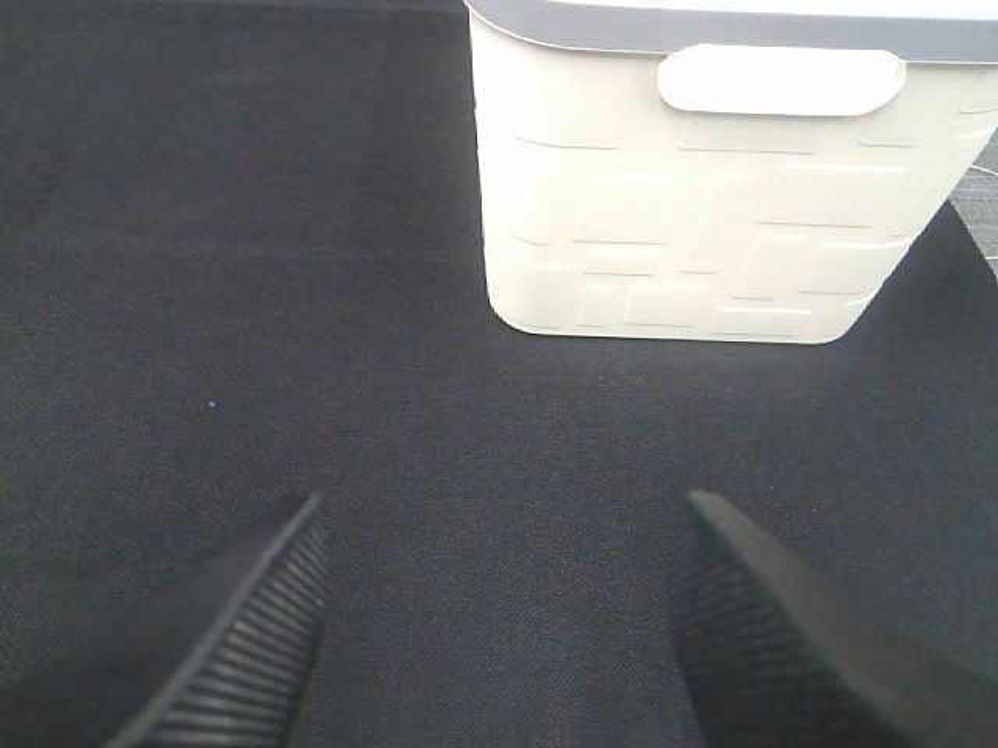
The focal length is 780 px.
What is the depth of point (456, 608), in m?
0.346
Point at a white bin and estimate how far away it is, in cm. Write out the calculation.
Position in the image: (711, 170)
Endpoints: (481, 171), (962, 171)
Span in pixels = 962 - 481 = 481 px
Actual span: about 20.8 cm
Distance from the camera = focal length * actual span / span in pixels = 780 * 20.8 / 481 = 33.7 cm
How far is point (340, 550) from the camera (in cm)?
36.2
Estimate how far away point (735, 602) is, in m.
0.102
